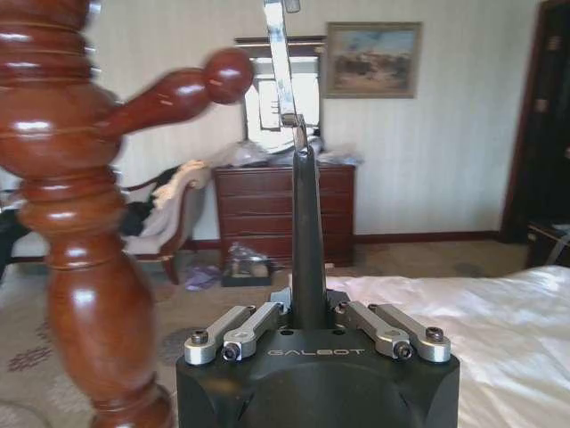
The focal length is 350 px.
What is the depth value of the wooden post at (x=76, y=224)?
I'd estimate 9.6 inches.
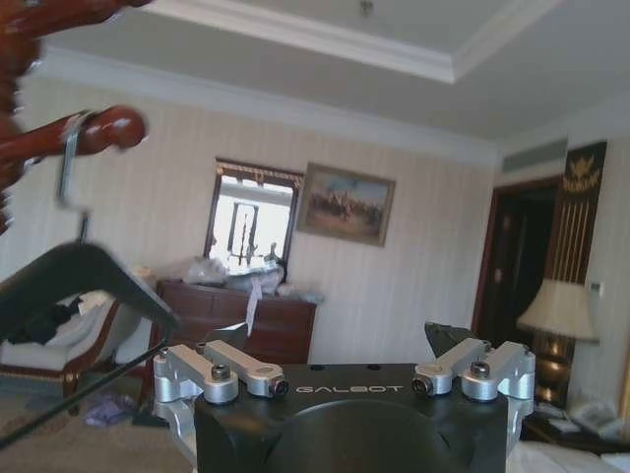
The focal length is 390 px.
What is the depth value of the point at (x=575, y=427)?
I'd estimate 77.0 inches.
